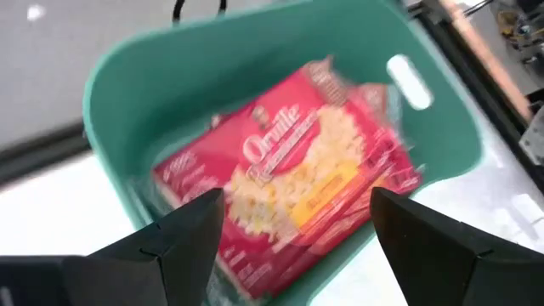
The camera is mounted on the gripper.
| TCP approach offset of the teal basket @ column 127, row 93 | 2.4 inches |
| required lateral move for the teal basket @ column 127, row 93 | left |
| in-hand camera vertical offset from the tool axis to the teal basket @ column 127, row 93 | up: 1.4 inches |
